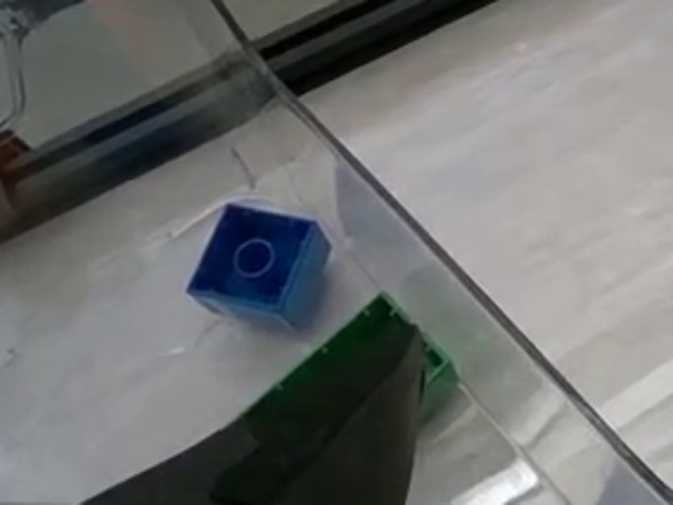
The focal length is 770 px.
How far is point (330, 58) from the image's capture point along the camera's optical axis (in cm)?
30.3

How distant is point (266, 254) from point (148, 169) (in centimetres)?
7.9

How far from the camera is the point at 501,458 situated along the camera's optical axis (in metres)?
0.228

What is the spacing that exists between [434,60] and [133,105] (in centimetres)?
11.4

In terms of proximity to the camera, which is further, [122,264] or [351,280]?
[122,264]

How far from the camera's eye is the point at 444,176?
27.7 centimetres

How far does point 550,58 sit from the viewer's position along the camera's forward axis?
0.286m

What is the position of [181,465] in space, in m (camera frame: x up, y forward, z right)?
(-0.019, 0.073, -0.013)

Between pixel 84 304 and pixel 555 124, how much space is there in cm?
18.0

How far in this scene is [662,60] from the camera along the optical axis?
271mm

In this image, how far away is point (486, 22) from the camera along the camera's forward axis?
0.302 metres

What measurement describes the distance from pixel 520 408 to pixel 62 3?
0.173 metres

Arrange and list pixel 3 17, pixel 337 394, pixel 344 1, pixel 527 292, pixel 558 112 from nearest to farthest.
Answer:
pixel 337 394 < pixel 3 17 < pixel 527 292 < pixel 558 112 < pixel 344 1

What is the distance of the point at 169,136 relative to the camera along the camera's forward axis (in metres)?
0.308

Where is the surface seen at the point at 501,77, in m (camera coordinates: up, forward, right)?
(0.068, 0.288, 0.063)

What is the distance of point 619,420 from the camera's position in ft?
0.728

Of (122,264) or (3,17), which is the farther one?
(122,264)

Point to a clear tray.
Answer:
(223, 65)
